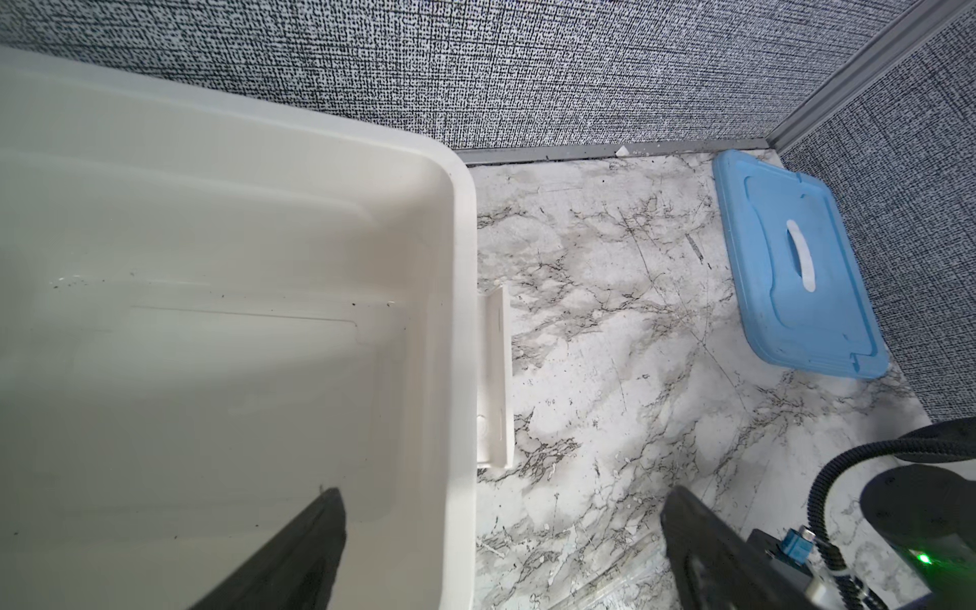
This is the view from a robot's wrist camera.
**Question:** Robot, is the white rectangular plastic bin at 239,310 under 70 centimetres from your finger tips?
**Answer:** yes

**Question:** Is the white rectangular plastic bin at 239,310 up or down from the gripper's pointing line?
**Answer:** down

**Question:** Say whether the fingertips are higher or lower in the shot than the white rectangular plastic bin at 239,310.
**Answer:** lower

